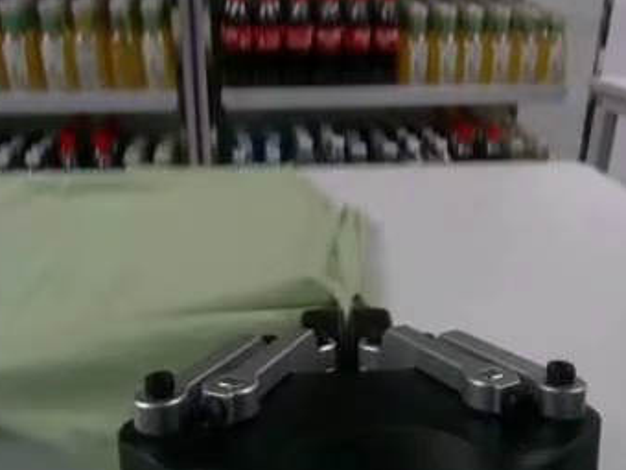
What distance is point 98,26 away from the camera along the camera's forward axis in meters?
1.370

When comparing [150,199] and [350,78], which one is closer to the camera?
[150,199]

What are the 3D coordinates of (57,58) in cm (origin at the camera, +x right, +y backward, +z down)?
(-55.6, -135.9, -38.9)

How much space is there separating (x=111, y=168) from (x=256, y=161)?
33.9 centimetres

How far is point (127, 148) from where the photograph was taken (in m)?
1.503

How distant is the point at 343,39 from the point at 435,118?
41.1cm

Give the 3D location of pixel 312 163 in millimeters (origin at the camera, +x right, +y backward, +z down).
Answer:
(1, -1483, -176)

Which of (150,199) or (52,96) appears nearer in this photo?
(150,199)

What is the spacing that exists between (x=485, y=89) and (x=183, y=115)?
0.717 m

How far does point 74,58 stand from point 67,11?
0.335 feet

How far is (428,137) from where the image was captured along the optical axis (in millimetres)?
1574

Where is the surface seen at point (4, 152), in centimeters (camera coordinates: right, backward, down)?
(-71.2, -145.3, -19.3)

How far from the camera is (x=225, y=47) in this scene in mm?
1377

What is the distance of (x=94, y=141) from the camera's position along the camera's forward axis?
146.7 centimetres

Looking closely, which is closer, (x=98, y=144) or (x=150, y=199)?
(x=150, y=199)

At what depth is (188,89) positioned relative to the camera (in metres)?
1.327

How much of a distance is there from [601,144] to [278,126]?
0.825 m

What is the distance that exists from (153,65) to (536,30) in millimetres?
912

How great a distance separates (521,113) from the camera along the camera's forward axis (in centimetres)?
179.2

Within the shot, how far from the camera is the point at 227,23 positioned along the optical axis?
1.364 metres

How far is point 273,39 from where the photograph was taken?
54.92 inches
